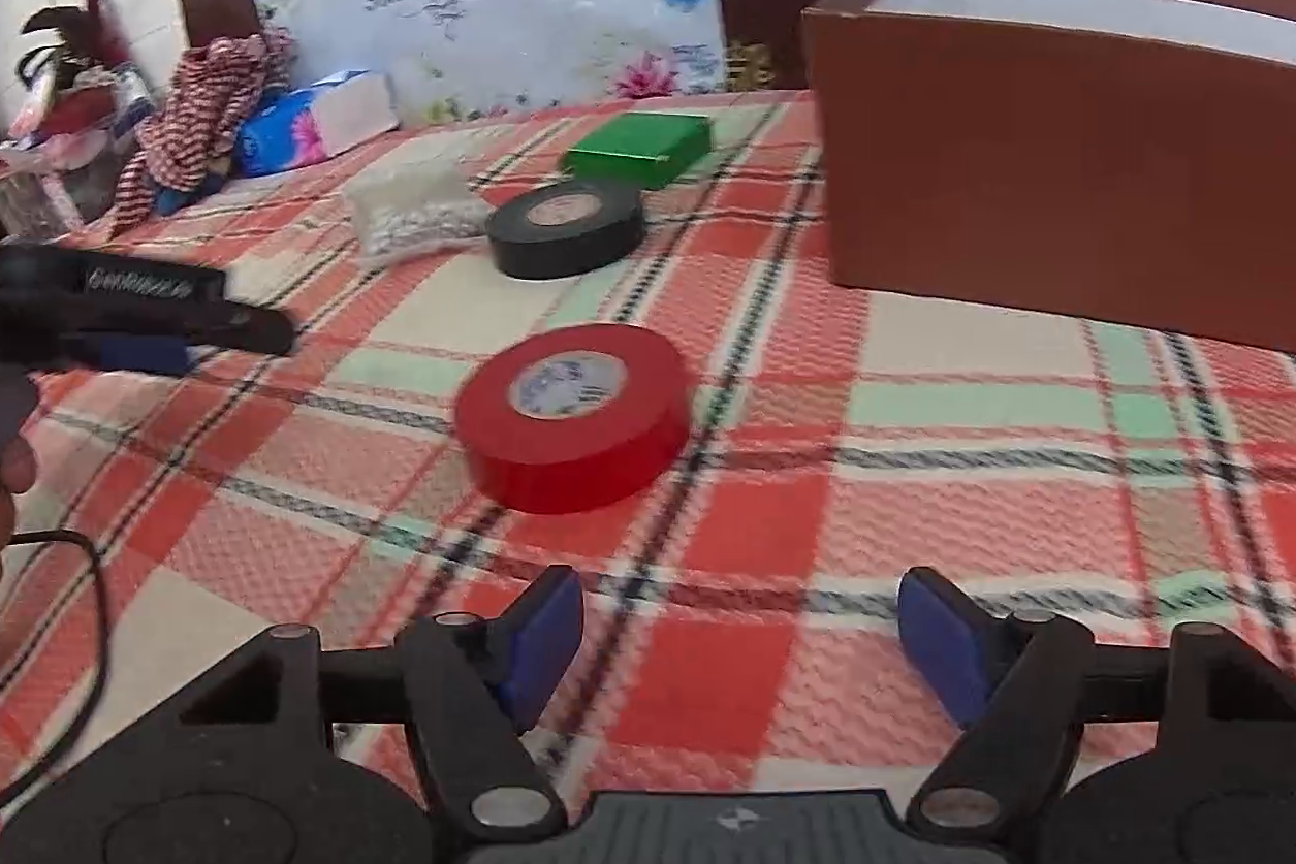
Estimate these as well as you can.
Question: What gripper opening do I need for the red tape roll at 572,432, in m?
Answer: 0.07 m

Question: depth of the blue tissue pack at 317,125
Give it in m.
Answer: 0.55 m

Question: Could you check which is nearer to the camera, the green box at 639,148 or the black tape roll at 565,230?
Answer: the black tape roll

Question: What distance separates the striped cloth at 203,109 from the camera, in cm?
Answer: 53 cm

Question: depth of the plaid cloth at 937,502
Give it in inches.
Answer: 7 in

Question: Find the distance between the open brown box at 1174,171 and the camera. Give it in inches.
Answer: 8 in

